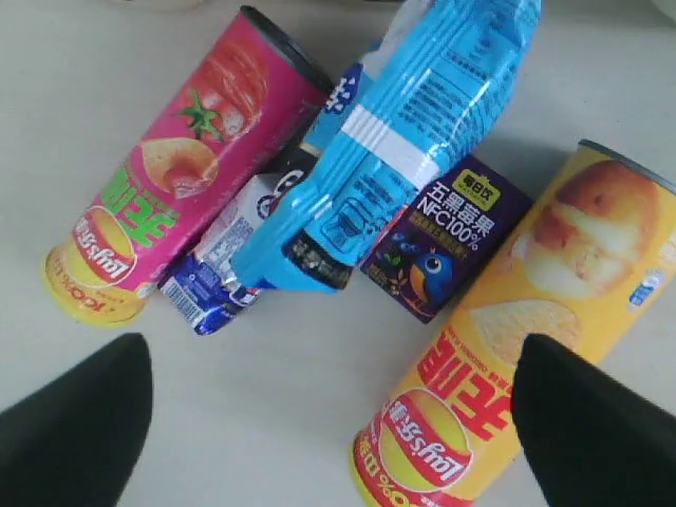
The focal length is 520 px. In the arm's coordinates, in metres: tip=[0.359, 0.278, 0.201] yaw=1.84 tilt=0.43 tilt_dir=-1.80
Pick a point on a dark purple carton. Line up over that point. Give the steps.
Dark purple carton: at (458, 221)
Going straight down, the gripper lands at: (449, 245)
Error right in the picture ≈ 0.004 m
Error up in the picture ≈ 0.013 m
Picture right, in the arm's axes = (cos(yaw), sin(yaw)) = (cos(1.84), sin(1.84)) = (-0.266, 0.964)
Picture up, in the arm's axes = (-sin(yaw), cos(yaw)) = (-0.964, -0.266)
Move = error right × picture right + error up × picture up = 0.004 × (-0.266, 0.964) + 0.013 × (-0.964, -0.266) = (-0.014, 0.000) m
New position = tip + move = (0.359, 0.278) + (-0.014, 0.000) = (0.345, 0.278) m
Distance to move = √((-0.014)² + 0.000²) = 0.014 m
Lined up before moving (within 0.02 m)? 0.014 < 0.02, so yes
